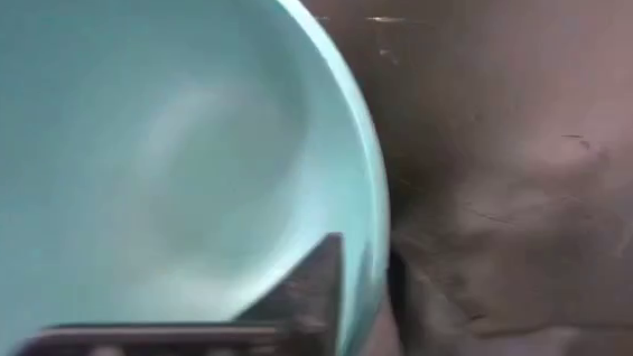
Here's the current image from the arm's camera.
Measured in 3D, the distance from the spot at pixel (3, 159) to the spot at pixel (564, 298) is 21 cm.
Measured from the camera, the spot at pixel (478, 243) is 14 cm away.
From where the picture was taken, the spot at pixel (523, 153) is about 14 cm away.
